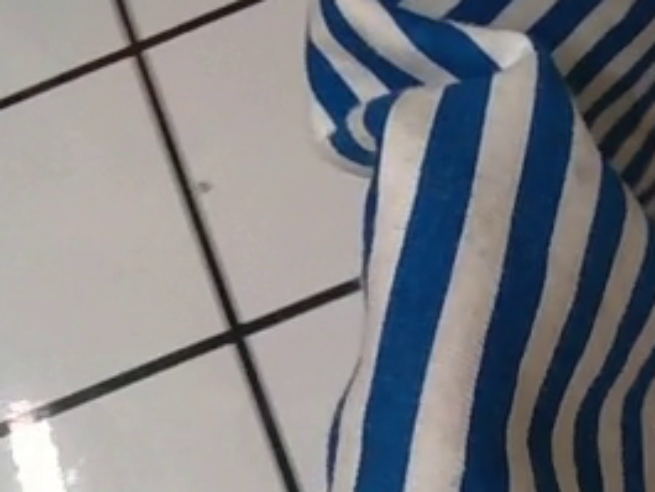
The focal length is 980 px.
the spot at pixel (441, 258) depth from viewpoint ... 8.6 centimeters.
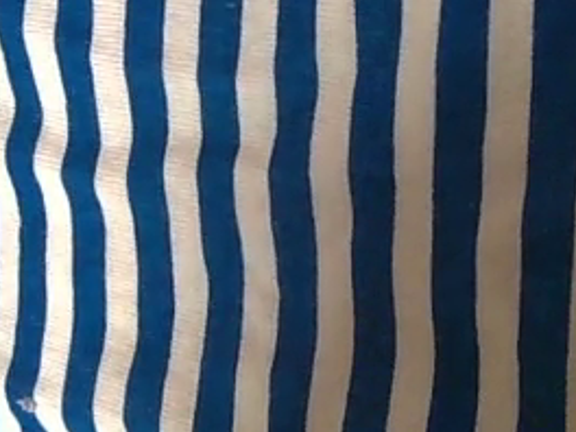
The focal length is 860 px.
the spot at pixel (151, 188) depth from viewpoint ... 11.0 centimeters.
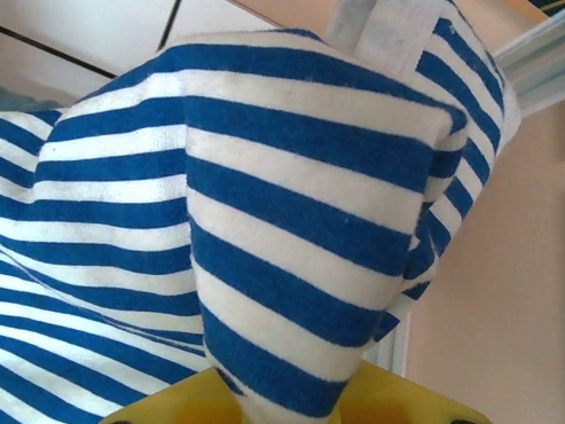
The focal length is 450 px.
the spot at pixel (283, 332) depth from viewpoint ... 6.0 centimeters.
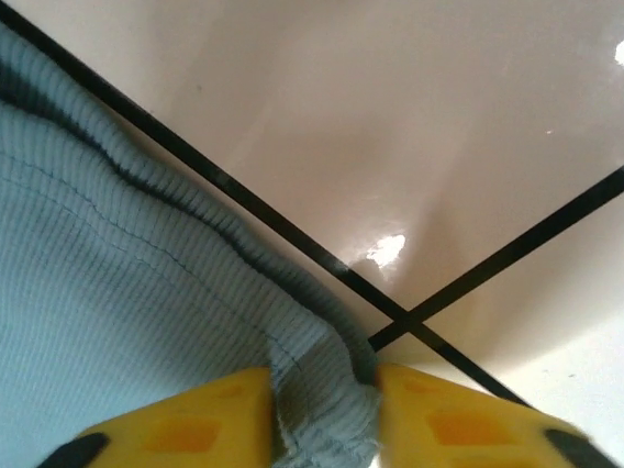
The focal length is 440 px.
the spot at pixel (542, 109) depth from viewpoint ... 6.1 centimeters.
